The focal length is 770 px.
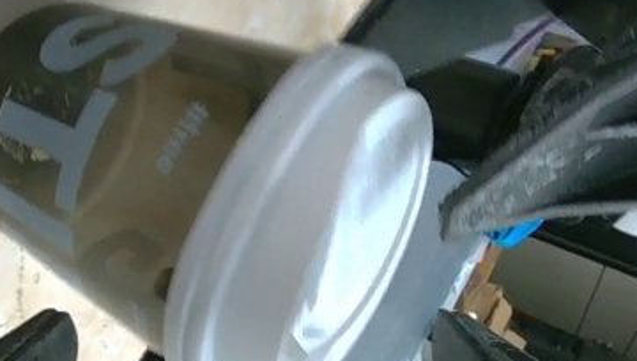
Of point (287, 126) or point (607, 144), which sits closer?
point (287, 126)

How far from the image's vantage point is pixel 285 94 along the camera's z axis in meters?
0.144

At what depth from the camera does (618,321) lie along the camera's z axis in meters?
4.538

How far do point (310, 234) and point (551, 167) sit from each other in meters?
0.059

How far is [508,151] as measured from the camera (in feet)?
0.536

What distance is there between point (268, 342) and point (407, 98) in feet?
0.198

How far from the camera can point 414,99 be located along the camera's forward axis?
17.1 cm

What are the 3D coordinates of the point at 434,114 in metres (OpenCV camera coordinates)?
(0.063, -0.036, 0.437)

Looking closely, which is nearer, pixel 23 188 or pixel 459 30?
pixel 23 188

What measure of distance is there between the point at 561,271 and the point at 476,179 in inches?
180.60

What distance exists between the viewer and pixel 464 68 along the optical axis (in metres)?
0.438

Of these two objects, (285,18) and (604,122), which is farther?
(285,18)

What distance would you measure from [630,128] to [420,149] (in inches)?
1.78

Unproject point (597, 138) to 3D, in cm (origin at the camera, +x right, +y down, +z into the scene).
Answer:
(5.8, -0.8, 16.8)

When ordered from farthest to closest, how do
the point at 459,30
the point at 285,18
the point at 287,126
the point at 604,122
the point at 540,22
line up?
1. the point at 285,18
2. the point at 540,22
3. the point at 459,30
4. the point at 604,122
5. the point at 287,126

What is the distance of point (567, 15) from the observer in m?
0.234

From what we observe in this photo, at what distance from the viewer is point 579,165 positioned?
0.172 meters

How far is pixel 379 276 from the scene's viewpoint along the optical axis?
0.187 meters

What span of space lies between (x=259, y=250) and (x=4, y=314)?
5.12 inches

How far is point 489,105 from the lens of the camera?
0.428 m

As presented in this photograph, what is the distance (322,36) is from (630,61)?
221 millimetres

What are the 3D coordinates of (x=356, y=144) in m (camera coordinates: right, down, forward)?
(0.007, -0.007, 0.151)

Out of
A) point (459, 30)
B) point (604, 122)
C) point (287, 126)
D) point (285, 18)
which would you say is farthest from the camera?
point (285, 18)
